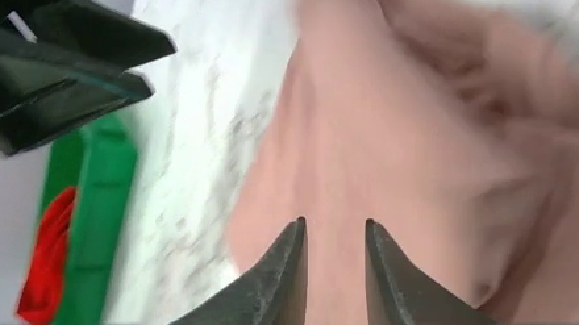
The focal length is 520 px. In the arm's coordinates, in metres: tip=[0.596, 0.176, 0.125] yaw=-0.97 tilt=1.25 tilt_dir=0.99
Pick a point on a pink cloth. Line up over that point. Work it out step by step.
Pink cloth: pixel (433, 119)
Going straight down, the gripper lands at: (480, 242)
Gap right in the picture ~ -0.015 m
Gap up in the picture ~ 0.052 m
Picture right, in the arm's axes = (cos(yaw), sin(yaw)) = (cos(-0.97), sin(-0.97)) = (0.565, -0.825)
Picture up, in the arm's axes = (-sin(yaw), cos(yaw)) = (0.825, 0.565)
Move = gap right * picture right + gap up * picture up = -0.015 * (0.565, -0.825) + 0.052 * (0.825, 0.565) = (0.034, 0.042) m
Target = tip + move = (0.596, 0.176) + (0.034, 0.042) = (0.630, 0.218) m
Length of the move = sqrt(0.034**2 + 0.042**2) = 0.054 m
Already lined up (within 0.02 m)? 0.054 >= 0.02, so no
